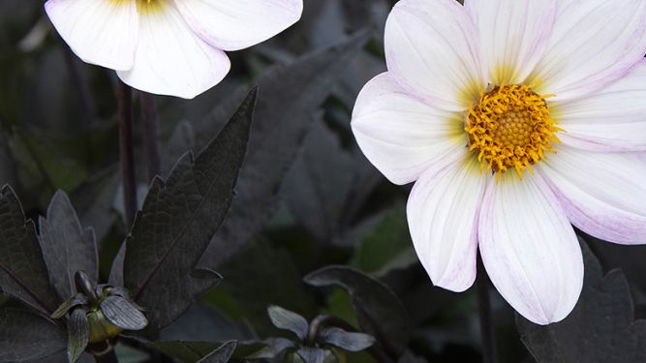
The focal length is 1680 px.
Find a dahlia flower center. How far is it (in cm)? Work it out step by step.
Location: (510, 129)
Edges: (468, 141), (551, 117)
Size in pixels = sqrt((551 - 468)^2 + (141 - 117)^2) = 86 px
Physical size ≈ 2.0 cm
Distance = focal length * physical size / size in pixels = 1680 * 2.0 / 86 = 39.1 cm
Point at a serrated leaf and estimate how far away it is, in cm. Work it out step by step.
Location: (185, 222)
Edges: (142, 307), (253, 90)
Size in pixels = sqrt((253 - 142)^2 + (307 - 90)^2) = 244 px
Physical size ≈ 5.6 cm
Distance = focal length * physical size / size in pixels = 1680 * 5.6 / 244 = 38.6 cm
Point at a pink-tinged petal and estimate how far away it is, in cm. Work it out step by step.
Location: (530, 248)
Edges: (507, 172), (555, 321)
Size in pixels = sqrt((555 - 507)^2 + (321 - 172)^2) = 157 px
Physical size ≈ 3.5 cm
Distance = focal length * physical size / size in pixels = 1680 * 3.5 / 157 = 37.5 cm
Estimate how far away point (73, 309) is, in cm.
38.0
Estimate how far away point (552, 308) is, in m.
0.371
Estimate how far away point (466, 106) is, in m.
0.392
